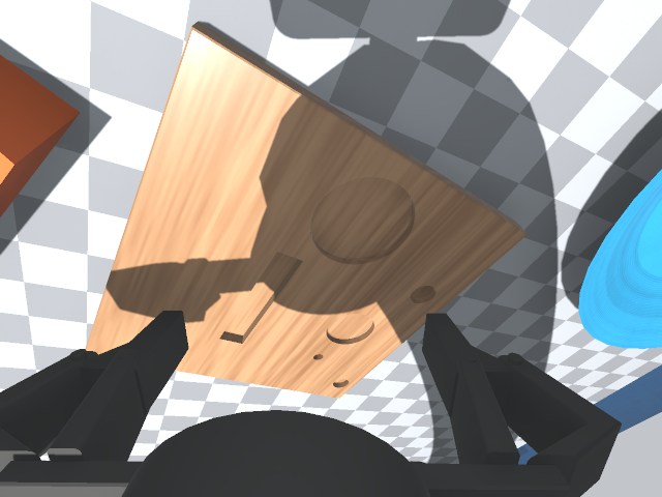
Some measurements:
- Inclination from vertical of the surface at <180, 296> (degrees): 90
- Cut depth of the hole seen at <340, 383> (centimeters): 0.3
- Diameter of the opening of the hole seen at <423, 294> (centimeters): 1.4
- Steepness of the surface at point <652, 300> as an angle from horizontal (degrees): 23
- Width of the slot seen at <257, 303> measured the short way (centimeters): 1.2
